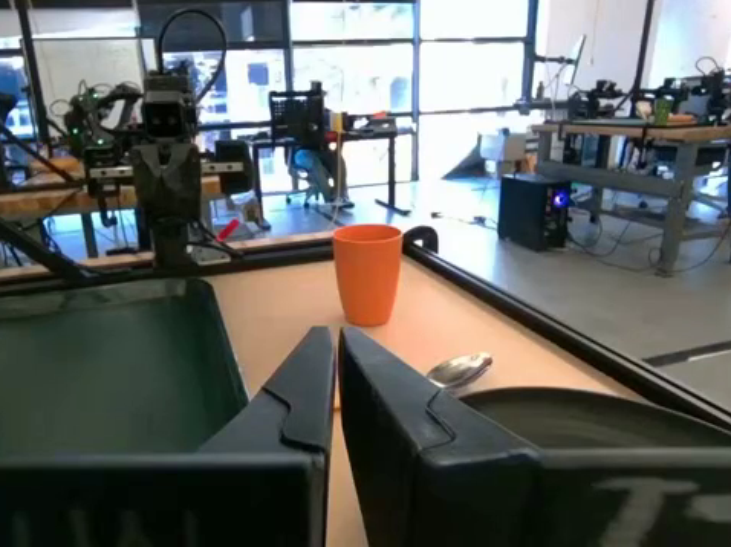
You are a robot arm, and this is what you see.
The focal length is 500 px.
Query: does the cup at column 366, row 242 fall within 90 centimetres of gripper tips
Reply YES or NO.
Result: YES
Query: Relative to the gripper, how far over to the left or right is the spoon, in cm? Use signs: + is left.
Result: -13.3
Query: What is the remaining forward travel for the fingers to reach the spoon, in cm?
Result: 28.6
Query: From the hand camera, give the spoon's vertical offset from the gripper centerline. Report lengths in cm. Use signs: + is up.
Result: -18.3
